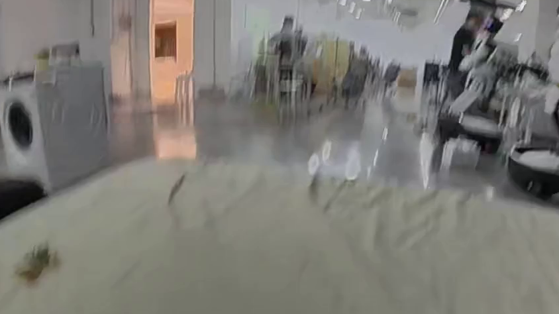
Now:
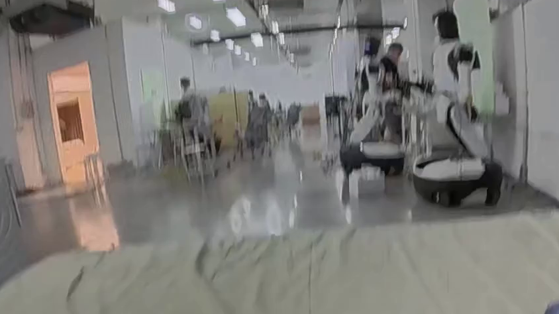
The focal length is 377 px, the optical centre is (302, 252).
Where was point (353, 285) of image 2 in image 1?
[472, 247]
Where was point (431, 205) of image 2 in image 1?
[522, 191]
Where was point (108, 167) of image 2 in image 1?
[199, 89]
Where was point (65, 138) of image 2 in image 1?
[159, 55]
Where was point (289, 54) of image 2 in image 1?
[396, 13]
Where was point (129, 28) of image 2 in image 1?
out of view
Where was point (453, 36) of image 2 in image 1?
out of view
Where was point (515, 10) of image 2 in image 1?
out of view
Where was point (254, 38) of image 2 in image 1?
out of view
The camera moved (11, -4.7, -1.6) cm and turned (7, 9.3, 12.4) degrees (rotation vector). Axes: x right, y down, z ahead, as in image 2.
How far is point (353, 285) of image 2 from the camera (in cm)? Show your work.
Same point in image 1: (472, 247)
Lens distortion: too large to triangulate
Depth by eye ≈ 72.7 cm
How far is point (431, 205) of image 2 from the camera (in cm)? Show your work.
Same point in image 1: (522, 191)
Lens distortion: too large to triangulate
Depth by eye ≈ 291.3 cm
